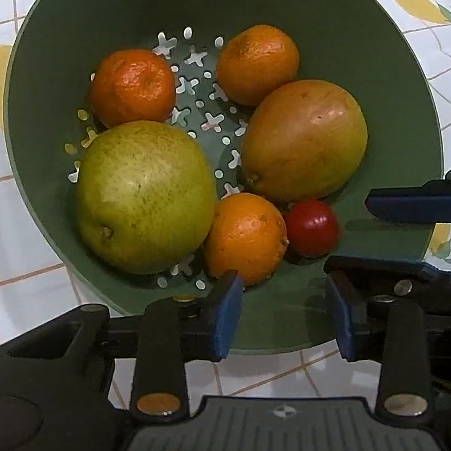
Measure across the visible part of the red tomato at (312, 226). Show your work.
True size ≈ 2.9 cm
Edges: (307, 201), (318, 257)
Size in pixels = √((318 - 307)² + (257 - 201)²) = 57 px
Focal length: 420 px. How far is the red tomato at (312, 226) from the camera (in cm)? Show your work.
Distance = focal length × true size / size in pixels = 420 × 2.9 / 57 = 21.4 cm
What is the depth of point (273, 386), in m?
0.205
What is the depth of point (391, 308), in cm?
9.9
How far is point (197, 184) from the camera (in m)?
0.167
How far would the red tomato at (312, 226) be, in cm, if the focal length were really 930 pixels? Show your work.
Distance = focal length × true size / size in pixels = 930 × 2.9 / 57 = 47.3 cm
